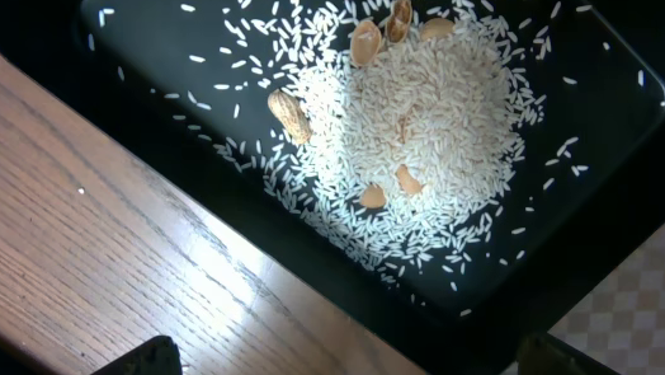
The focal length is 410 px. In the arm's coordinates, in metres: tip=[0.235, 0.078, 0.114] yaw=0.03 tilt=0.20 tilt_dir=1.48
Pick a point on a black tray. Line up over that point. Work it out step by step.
Black tray: pixel (655, 148)
Where the gripper would land: (340, 214)
Error right in the image ≈ 0.154 m
Error up in the image ≈ 0.036 m
Image right, in the arm's axes = (cos(yaw), sin(yaw)) = (cos(0.03), sin(0.03)) = (1.000, 0.030)
Image up, in the arm's axes = (-sin(yaw), cos(yaw)) = (-0.030, 1.000)
Move = error right × image right + error up × image up = 0.154 × (1.000, 0.030) + 0.036 × (-0.030, 1.000) = (0.153, 0.041) m
New position = tip + move = (0.235, 0.078) + (0.153, 0.041) = (0.388, 0.119) m
Distance to move = √(0.153² + 0.041²) = 0.158 m
Lined up before moving (within 0.02 m)? 0.158 ≥ 0.02, so no
